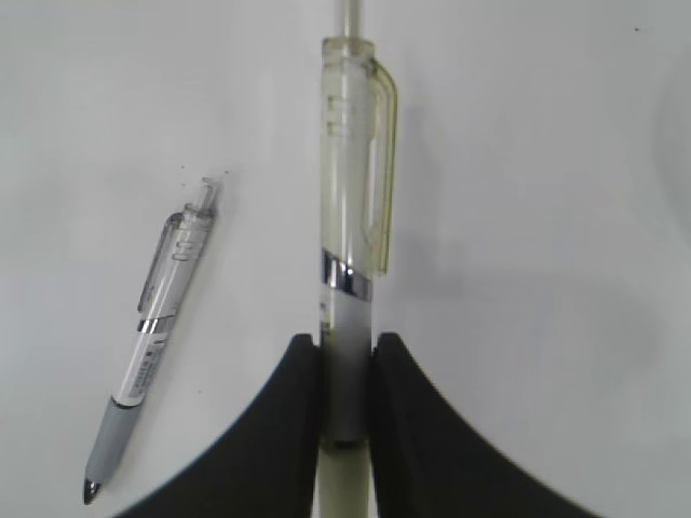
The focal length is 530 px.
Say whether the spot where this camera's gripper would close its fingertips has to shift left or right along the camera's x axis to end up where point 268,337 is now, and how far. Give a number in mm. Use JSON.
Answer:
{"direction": "left", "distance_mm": 29}

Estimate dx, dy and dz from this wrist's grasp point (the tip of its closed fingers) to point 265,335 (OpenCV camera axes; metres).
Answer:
(-0.030, 0.011, 0.079)

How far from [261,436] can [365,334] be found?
0.04 meters

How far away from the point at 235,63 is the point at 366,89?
89 millimetres

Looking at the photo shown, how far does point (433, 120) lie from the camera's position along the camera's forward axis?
17.3 centimetres

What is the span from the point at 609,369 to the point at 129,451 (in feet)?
0.62

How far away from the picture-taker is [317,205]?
0.19m

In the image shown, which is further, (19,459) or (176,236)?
(19,459)

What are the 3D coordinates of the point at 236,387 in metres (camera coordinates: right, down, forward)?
(-0.043, 0.058, 0.207)

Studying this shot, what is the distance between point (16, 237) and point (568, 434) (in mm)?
221

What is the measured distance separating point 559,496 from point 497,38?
0.14 m

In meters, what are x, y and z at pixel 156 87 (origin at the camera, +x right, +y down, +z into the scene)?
(-0.068, -0.053, 0.189)

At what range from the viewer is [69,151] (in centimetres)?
20.1

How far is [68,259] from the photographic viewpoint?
0.690ft

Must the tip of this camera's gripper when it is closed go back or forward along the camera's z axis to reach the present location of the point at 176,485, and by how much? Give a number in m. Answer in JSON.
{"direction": "back", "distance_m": 0.055}

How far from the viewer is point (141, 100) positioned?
0.19m

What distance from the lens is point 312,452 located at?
92 millimetres

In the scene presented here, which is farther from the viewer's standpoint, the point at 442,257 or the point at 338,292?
the point at 442,257

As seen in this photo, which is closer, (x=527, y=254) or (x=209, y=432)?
(x=527, y=254)

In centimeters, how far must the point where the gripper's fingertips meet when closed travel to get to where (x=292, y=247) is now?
7.6

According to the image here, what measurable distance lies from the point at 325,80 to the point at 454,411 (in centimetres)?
6.9

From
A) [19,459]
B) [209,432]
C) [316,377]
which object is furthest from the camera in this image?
[19,459]

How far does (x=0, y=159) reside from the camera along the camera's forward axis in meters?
0.21

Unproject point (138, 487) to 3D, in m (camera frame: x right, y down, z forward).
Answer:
(-0.088, 0.105, 0.225)

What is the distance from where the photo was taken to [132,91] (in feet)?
0.63

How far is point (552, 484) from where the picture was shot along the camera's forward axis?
190 mm

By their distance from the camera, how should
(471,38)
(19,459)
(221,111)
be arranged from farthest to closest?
(19,459) > (221,111) > (471,38)
